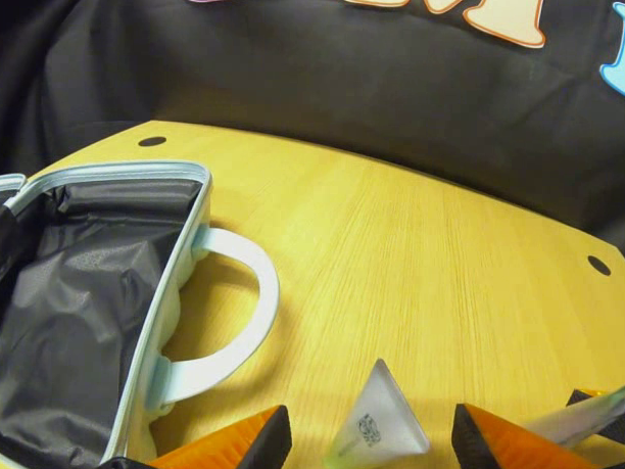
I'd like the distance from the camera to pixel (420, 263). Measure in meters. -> Roughly 0.341 meters from the viewpoint.
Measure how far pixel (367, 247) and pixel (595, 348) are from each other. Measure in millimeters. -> Just about 304 millimeters.
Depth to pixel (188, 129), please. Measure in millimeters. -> The depth is 659 millimeters.
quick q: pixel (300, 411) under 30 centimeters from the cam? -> yes
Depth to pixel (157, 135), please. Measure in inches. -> Approximately 24.1 inches.
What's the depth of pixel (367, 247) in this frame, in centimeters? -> Pixel (367, 247) sits about 35.3 centimeters away.
